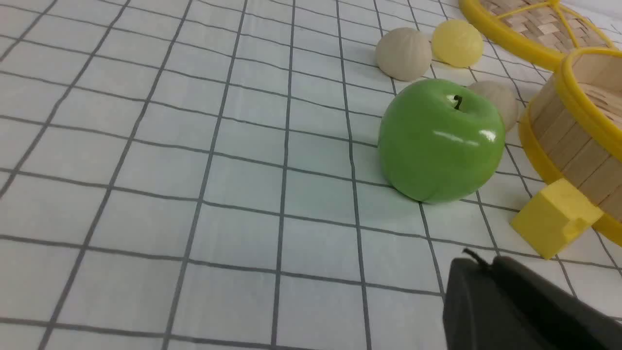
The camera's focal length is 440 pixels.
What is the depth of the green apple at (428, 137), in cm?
27.5
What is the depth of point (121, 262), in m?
0.22
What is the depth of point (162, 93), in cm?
31.0
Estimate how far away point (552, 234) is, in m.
0.29
